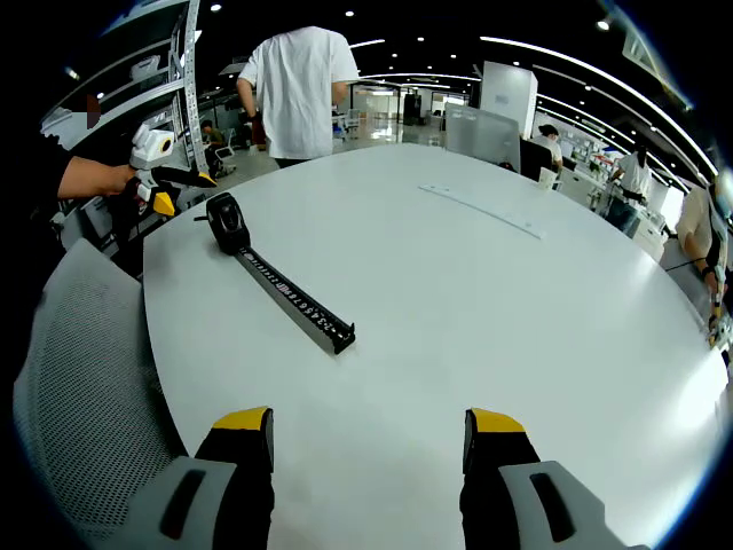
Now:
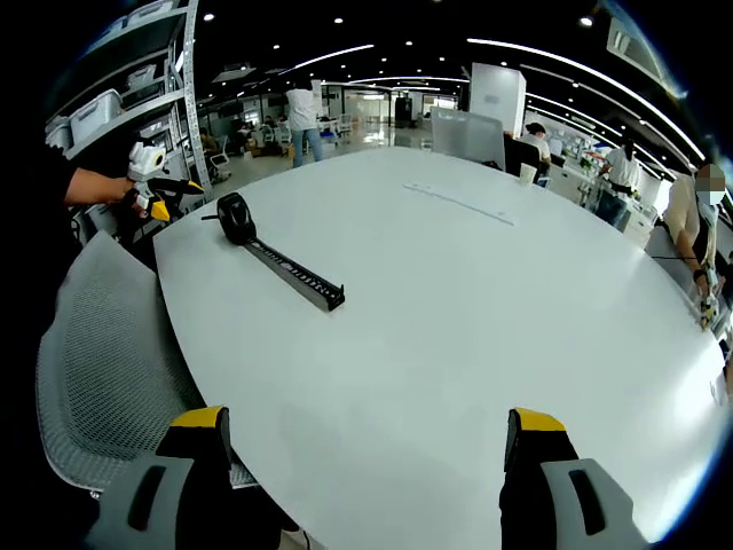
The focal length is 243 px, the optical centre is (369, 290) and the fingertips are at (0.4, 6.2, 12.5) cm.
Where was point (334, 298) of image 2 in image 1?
[343, 339]
